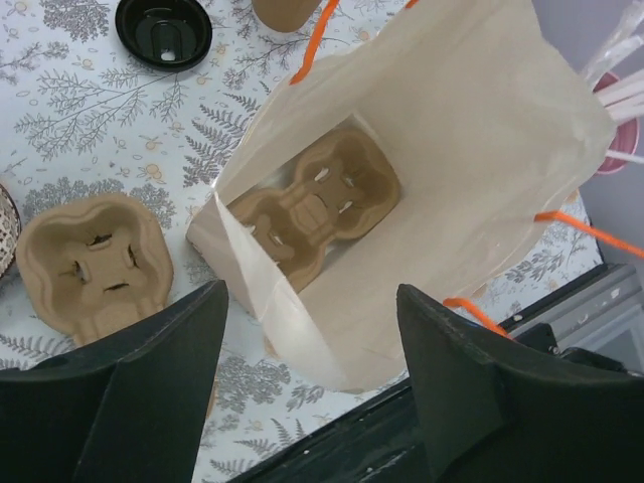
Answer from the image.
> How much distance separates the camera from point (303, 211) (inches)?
I'd say 15.6 inches.
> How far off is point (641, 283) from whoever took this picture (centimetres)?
Estimated at 60.7 centimetres.
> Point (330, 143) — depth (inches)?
Roughly 16.5 inches.
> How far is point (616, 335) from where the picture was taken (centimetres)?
Estimated at 58.8 centimetres.
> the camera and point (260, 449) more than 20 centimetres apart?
Yep
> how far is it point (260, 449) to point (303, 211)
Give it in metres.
Roughly 0.254 metres.
